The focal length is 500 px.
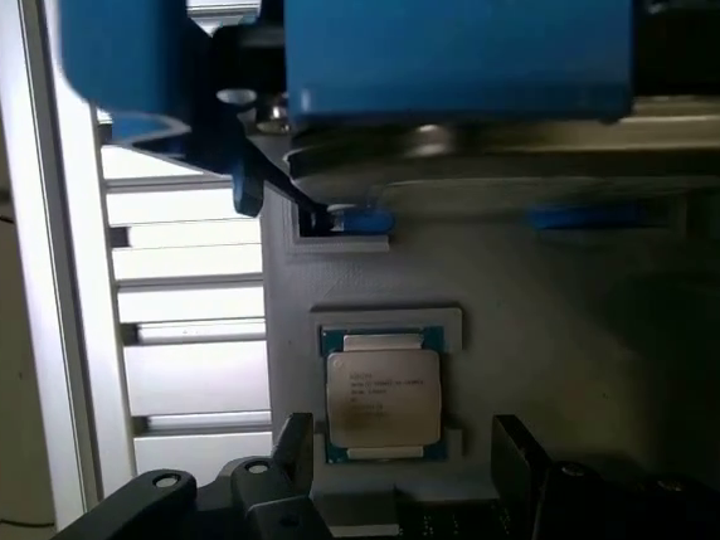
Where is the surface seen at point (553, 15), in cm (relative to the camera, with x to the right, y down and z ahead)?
(1.4, -1.8, 3.6)

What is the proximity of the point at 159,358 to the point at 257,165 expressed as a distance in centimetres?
16.0

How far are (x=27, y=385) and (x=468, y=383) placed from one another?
114.1 centimetres

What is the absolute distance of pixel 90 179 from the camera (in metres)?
0.196

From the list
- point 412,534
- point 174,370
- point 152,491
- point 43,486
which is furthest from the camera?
point 43,486

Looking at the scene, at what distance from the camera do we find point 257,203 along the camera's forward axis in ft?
0.234

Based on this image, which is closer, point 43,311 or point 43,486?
point 43,311

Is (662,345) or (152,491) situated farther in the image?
(662,345)

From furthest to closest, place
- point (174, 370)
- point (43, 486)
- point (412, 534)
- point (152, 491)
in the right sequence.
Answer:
point (43, 486) > point (174, 370) > point (412, 534) > point (152, 491)

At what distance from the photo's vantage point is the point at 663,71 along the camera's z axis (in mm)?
42

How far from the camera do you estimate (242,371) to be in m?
0.203

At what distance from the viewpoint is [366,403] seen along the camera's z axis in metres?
0.183

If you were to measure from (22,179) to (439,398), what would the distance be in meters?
0.183

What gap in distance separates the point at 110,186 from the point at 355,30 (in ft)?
0.622

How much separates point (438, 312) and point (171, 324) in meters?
0.108

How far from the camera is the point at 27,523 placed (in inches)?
42.23

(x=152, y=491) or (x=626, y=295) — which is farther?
(x=626, y=295)

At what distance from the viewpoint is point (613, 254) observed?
0.628 feet

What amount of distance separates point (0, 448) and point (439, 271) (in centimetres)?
124.3

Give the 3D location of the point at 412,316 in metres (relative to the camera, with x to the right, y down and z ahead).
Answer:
(0.019, 0.017, 0.184)

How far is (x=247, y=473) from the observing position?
10.2 centimetres

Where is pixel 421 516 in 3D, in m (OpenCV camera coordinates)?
(0.024, 0.098, 0.193)

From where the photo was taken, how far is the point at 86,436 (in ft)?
0.676
